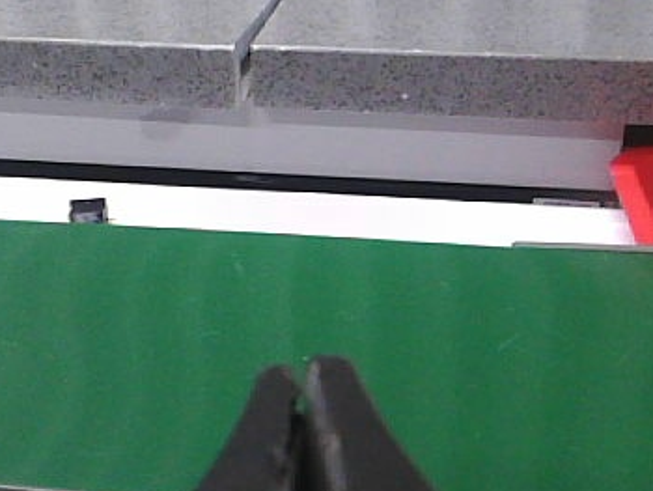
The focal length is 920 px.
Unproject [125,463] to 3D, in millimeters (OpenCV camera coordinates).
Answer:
(-58, 63, 272)

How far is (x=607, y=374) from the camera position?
0.31m

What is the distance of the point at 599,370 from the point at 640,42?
0.28 m

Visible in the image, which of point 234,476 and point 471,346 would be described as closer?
point 234,476

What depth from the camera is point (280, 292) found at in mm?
349

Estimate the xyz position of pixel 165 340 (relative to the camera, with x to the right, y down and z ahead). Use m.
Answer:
(-0.056, 0.033, 0.322)

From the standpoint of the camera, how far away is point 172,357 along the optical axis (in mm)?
314

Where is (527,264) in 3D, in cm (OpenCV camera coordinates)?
(7.9, 0.7, 36.5)

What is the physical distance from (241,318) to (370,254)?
65 millimetres

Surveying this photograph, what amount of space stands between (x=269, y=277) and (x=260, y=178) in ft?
0.77

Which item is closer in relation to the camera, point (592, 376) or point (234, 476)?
point (234, 476)

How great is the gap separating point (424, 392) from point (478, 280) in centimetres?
7.0

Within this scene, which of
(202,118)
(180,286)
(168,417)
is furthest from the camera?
(202,118)

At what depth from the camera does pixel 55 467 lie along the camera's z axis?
27.0cm

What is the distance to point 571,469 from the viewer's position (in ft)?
0.89

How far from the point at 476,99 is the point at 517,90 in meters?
0.02

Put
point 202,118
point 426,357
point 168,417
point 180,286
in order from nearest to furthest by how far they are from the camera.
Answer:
point 168,417 → point 426,357 → point 180,286 → point 202,118

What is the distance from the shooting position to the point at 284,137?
0.56 metres

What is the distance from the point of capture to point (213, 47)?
1.716ft

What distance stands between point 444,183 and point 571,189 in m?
0.08

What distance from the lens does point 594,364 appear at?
0.31 m

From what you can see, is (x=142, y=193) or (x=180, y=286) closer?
(x=180, y=286)

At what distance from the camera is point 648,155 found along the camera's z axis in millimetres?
532
